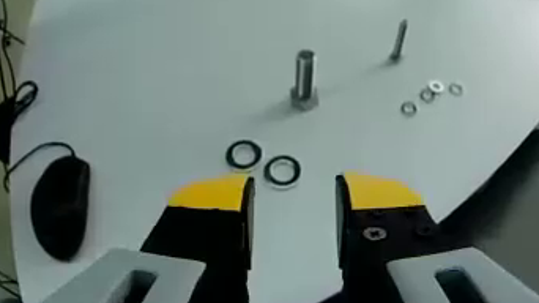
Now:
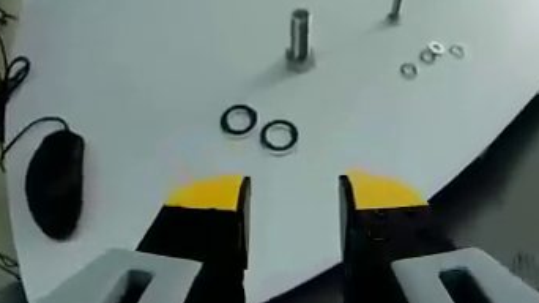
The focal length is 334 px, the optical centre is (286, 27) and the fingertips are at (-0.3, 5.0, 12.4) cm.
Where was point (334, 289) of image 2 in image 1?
out of view
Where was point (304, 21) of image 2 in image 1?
[309, 61]
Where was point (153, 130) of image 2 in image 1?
[158, 160]
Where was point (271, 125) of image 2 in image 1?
[275, 160]
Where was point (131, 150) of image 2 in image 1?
[136, 178]
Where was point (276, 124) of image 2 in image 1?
[280, 160]
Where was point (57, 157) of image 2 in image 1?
[63, 181]
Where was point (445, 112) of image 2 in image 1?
[444, 149]
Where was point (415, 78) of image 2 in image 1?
[415, 116]
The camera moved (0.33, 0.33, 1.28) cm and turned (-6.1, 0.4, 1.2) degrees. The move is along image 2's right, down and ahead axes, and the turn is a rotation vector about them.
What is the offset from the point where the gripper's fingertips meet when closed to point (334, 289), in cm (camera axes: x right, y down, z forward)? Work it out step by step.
Same point in image 1: out of view, so can't triangulate
Depth ≈ 20.1 cm
Right of the camera ≈ 3.8 cm
Down from the camera ≈ 20.7 cm
From the fingertips = (right, down, depth) − fingertips = (3.8, 20.7, 20.1) − (-0.3, 5.0, 12.4) = (4.1, 15.7, 7.7) cm
Would the fingertips close on that exact spot? no
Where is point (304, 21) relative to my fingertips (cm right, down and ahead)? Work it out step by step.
Same point in image 1: (309, 61)
Lens distortion: small
With the camera's turn undone = (309, 61) rotated by (6.1, -0.4, -1.2) degrees = (307, 25)
Shift in y = 25 − 21 = 4 px, too small to triangulate
Depth ≈ 31.6 cm
Right of the camera = (x − centre x) × depth ÷ focal length = (304 − 286) × 31.6 ÷ 334 = 1.7 cm
Down from the camera = (y − centre y) × depth ÷ focal length = (21 − 27) × 31.6 ÷ 334 = -0.6 cm
From the fingertips = (right, down, depth) − fingertips = (1.7, -0.6, 31.6) − (-0.3, 5.0, 12.4) = (2.0, -5.6, 19.2) cm
Would the fingertips close on that exact spot? no
